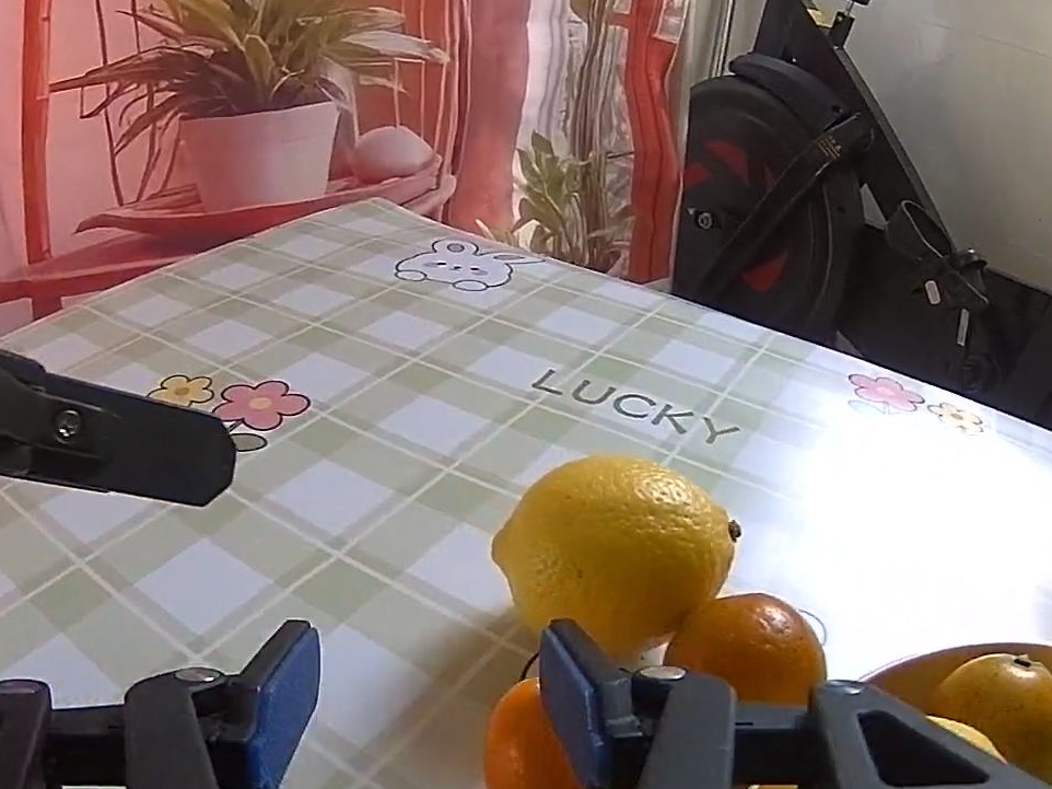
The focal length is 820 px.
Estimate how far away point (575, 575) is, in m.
0.194
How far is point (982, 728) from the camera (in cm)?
14.6
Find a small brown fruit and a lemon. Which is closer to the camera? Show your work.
Small brown fruit: pixel (1005, 695), depth ≈ 14.6 cm
Lemon: pixel (616, 546), depth ≈ 19.1 cm
Depths: 14.6 < 19.1
Closer to the camera: small brown fruit
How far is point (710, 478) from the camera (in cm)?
28.9
